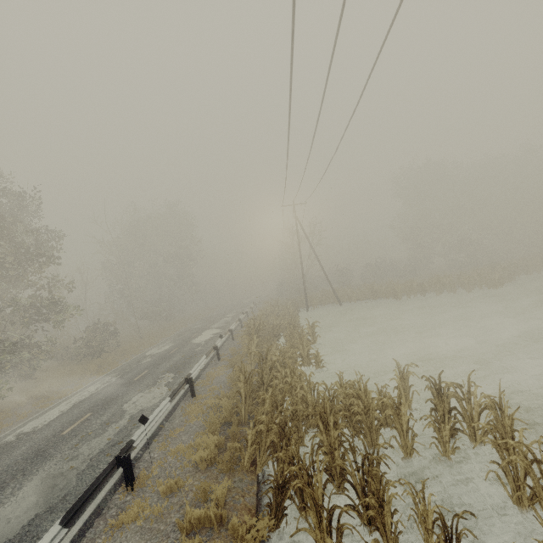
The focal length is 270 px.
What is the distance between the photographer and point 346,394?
777 centimetres

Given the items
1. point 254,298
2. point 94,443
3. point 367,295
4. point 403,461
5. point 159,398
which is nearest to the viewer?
point 403,461

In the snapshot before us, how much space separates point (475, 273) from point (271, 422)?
2591cm

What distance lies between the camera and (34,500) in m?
6.70

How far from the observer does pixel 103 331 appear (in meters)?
25.6

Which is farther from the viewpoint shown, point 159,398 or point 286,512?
point 159,398

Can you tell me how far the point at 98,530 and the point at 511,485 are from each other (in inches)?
319

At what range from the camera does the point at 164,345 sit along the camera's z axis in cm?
2389

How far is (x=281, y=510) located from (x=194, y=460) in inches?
108

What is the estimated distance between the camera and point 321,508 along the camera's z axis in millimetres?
4691

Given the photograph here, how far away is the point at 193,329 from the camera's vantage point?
3006cm

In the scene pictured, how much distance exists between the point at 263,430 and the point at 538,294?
2344 centimetres

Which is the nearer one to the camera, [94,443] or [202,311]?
[94,443]

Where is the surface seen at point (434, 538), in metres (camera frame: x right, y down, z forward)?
(2.89, 4.71, 4.80)

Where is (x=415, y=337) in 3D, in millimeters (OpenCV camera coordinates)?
(8508, 3890, 16062)

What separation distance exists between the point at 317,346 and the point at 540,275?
24812 mm

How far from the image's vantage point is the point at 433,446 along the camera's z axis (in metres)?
7.03

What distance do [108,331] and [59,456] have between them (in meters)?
19.9

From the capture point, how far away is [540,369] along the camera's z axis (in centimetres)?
979

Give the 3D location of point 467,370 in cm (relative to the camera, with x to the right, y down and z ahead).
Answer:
(783, 394, 1082)

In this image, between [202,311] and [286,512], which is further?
[202,311]

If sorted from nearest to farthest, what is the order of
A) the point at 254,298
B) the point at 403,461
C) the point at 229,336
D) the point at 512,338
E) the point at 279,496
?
the point at 279,496 < the point at 403,461 < the point at 512,338 < the point at 229,336 < the point at 254,298

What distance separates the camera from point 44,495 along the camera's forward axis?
269 inches
